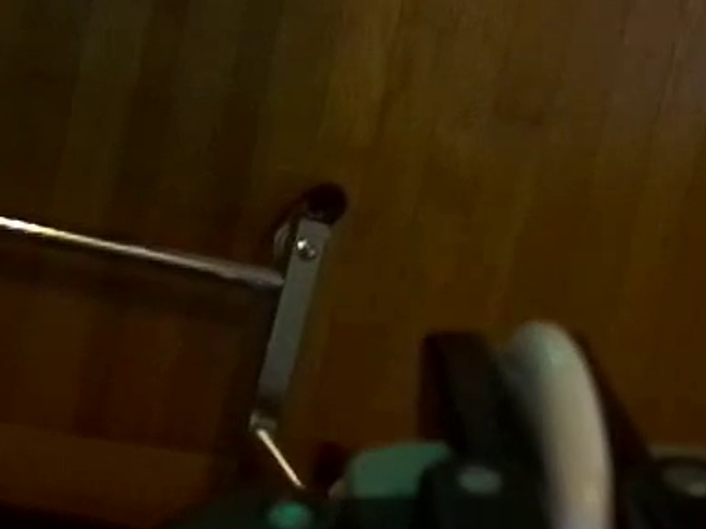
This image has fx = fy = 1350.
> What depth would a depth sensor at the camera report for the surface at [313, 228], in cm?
111 centimetres
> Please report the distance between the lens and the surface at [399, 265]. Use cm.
122 centimetres
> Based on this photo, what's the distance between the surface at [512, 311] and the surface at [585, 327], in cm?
8 centimetres
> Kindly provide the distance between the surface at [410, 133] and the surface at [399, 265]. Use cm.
12 centimetres
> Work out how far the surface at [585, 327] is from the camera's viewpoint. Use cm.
129 centimetres
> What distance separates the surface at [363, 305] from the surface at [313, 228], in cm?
13 centimetres
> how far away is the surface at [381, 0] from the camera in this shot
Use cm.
118 centimetres
